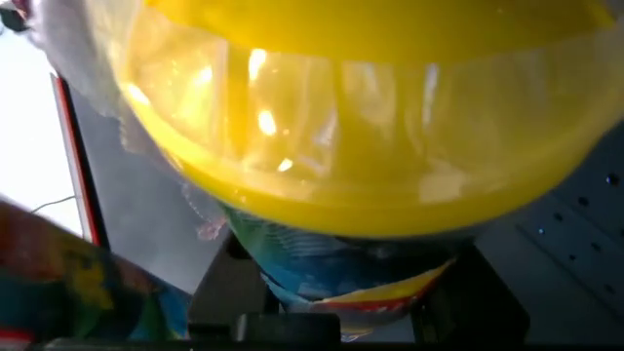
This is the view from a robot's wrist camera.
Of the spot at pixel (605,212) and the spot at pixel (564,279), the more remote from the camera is the spot at pixel (564,279).
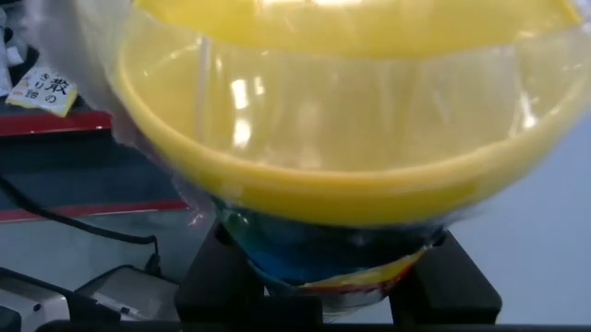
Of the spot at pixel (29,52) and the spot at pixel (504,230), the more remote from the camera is the spot at pixel (504,230).
